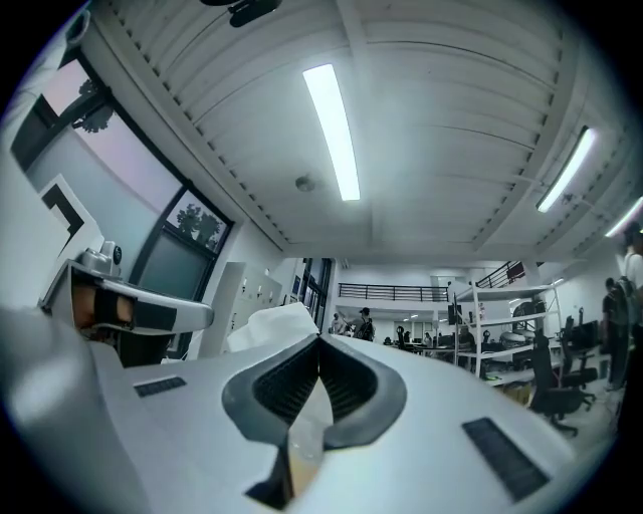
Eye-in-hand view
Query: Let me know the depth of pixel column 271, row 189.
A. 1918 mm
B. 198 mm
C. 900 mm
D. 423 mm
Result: A. 1918 mm
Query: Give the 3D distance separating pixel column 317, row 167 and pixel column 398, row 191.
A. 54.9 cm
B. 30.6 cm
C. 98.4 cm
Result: C. 98.4 cm
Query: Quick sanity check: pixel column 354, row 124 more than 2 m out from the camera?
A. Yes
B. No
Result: B. No
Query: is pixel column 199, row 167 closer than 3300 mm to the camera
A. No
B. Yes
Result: B. Yes
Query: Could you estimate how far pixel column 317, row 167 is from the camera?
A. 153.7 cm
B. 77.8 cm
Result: A. 153.7 cm
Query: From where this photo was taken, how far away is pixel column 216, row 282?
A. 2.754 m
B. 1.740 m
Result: B. 1.740 m
